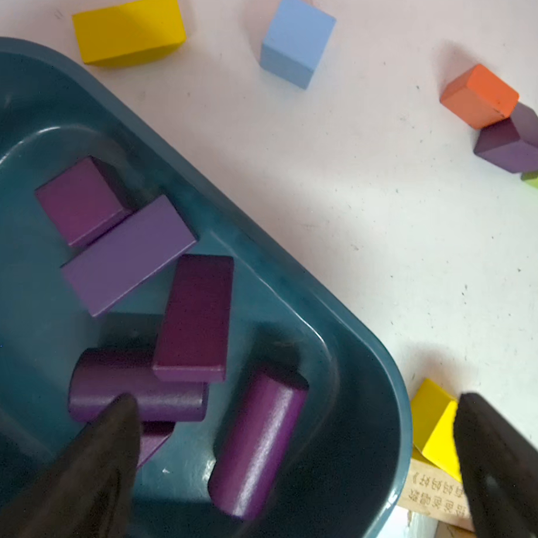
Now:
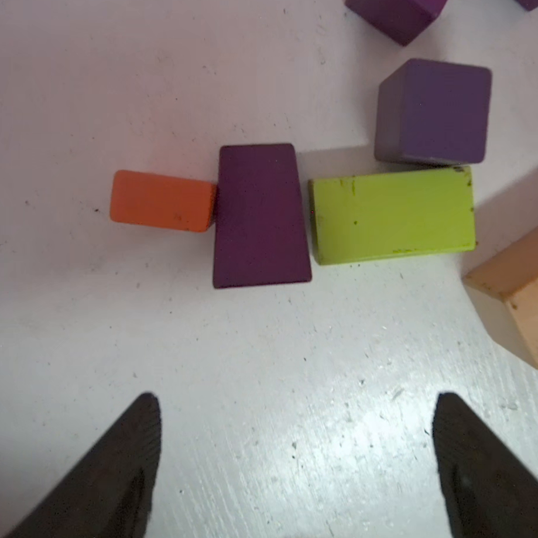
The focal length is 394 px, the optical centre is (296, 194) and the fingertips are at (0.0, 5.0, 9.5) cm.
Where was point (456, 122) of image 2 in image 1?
out of view
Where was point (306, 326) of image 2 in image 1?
[500, 218]
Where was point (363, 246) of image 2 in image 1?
out of view
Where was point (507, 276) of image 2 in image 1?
out of view
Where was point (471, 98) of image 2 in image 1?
out of view
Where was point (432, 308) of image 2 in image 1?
out of view
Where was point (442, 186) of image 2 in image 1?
out of view
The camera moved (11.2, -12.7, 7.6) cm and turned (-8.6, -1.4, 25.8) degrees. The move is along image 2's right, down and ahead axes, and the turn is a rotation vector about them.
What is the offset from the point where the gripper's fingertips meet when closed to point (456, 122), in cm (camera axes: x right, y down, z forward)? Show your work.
In image 1: out of view, so can't triangulate
Estimated depth ≈ 12.9 cm
Right of the camera ≈ 5.2 cm
Down from the camera ≈ -2.2 cm
From the fingertips = (right, down, depth) - fingertips = (5.2, -2.2, 12.9) - (0.0, 5.0, 9.5) = (5.2, -7.2, 3.4) cm
Between the fingers? no
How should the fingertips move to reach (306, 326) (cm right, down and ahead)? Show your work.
In image 1: (500, 218)
Lens distortion: small
With the camera's turn undone = (500, 218) rotated by (8.6, 1.4, -25.8) degrees = (493, 64)
Disparity in y = 64 - 326 = -262 px
Pixels from centre = 64 - 194 = -130 px
Depth = (focal length · move down - pixels from centre · move ahead) / disparity = (394 · (-12.7) - (-130) · 7.6) / (-262) = (-5003.8 - (-988)) / (-262) = -4015.8 / (-262) = 15.3 cm
Right of the camera ≈ 0.4 cm
Down from the camera ≈ 4.8 cm
From the fingertips = (right, down, depth) - fingertips = (0.4, 4.8, 15.3) - (0.0, 5.0, 9.5) = (0.4, -0.2, 5.8) cm
Between the fingers? no
